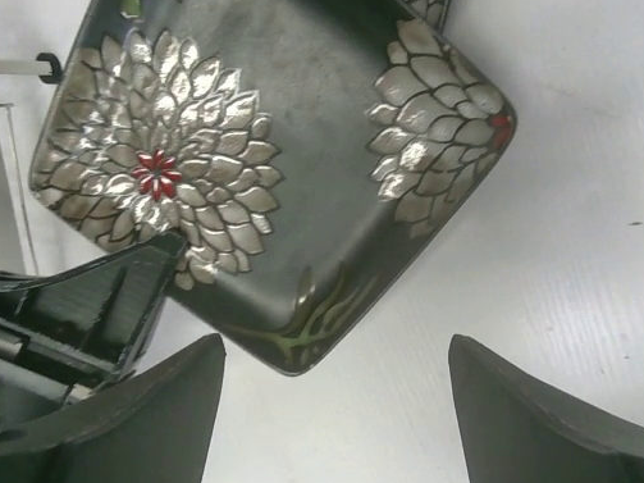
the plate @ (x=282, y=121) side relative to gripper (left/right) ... Left
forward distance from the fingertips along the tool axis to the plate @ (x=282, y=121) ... 14 cm
